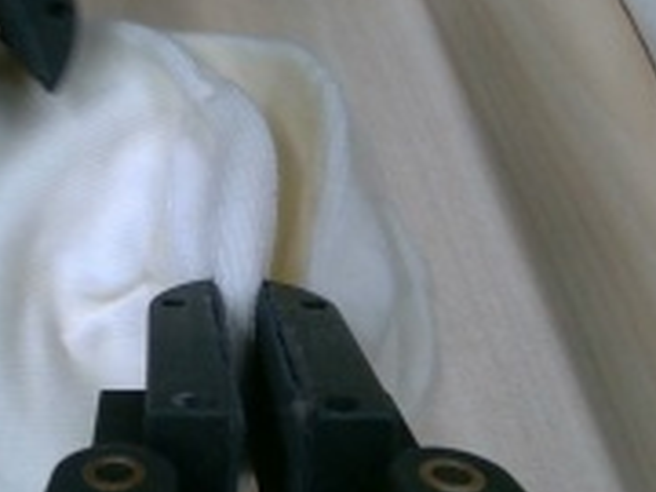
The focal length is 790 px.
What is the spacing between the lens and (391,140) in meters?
0.157

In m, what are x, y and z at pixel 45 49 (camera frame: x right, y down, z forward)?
(-0.036, -0.025, 0.096)

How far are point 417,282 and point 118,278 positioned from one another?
5.9 cm

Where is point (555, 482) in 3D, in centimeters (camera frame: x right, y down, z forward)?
(3.7, 4.0, 14.2)

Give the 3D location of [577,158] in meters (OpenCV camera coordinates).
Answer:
(0.045, -0.016, 0.161)

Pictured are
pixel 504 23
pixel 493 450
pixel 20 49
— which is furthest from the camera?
pixel 504 23

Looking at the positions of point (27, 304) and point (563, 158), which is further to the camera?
point (563, 158)

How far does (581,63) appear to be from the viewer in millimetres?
168

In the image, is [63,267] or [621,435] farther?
[621,435]

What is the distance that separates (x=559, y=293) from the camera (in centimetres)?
15.3

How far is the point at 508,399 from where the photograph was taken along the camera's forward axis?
0.476ft

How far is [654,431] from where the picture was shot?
0.147 metres

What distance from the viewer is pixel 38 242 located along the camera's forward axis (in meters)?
0.109

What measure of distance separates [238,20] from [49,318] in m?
0.079

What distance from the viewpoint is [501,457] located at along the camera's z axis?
0.142 meters

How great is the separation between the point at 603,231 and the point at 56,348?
4.00 inches

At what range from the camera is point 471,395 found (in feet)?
0.473

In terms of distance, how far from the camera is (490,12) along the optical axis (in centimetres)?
16.9

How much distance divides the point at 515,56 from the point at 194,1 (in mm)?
63

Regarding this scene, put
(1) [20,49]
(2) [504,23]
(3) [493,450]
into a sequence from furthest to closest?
(2) [504,23]
(3) [493,450]
(1) [20,49]

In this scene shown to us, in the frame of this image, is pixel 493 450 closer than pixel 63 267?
No

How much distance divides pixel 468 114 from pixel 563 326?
43 mm

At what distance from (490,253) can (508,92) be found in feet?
0.108
